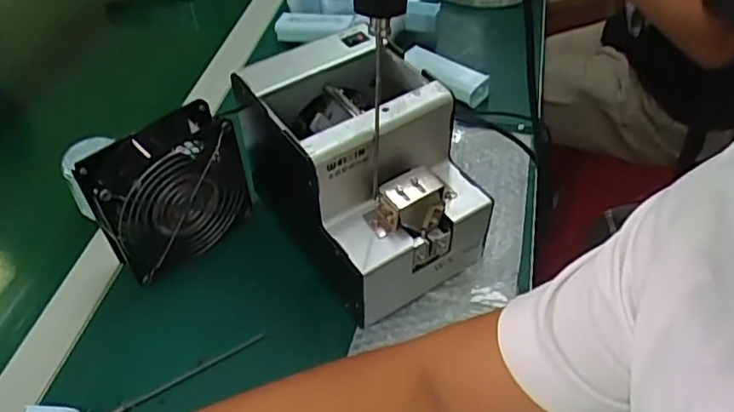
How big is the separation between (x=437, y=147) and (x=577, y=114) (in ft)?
1.617

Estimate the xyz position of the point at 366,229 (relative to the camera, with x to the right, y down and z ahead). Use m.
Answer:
(0.000, 0.017, 0.451)

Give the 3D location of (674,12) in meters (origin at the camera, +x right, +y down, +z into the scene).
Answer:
(0.422, -0.265, 0.839)

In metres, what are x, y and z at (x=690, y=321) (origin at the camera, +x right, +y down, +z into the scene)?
(0.139, 0.049, 0.262)

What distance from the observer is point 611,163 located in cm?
114.6

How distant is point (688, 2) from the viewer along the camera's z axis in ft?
2.747

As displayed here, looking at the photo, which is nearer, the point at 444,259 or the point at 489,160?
the point at 444,259

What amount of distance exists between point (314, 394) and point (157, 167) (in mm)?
221

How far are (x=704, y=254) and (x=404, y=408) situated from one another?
180mm

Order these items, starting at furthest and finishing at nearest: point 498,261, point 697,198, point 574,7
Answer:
point 574,7 → point 498,261 → point 697,198

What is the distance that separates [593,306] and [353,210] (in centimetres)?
20.0

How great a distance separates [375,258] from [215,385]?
0.161m

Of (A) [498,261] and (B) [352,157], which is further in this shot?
(A) [498,261]

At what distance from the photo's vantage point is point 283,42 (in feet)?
2.490

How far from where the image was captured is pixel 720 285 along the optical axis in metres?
0.251

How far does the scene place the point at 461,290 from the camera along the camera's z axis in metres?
0.502

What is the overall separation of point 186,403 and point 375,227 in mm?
193

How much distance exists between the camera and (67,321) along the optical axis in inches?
23.88

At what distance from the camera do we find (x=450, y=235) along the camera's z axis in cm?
46.0

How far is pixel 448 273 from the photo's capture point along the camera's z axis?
1.658 feet

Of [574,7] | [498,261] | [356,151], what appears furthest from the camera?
[574,7]

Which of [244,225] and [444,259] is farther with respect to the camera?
[244,225]

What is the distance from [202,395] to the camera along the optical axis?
461mm
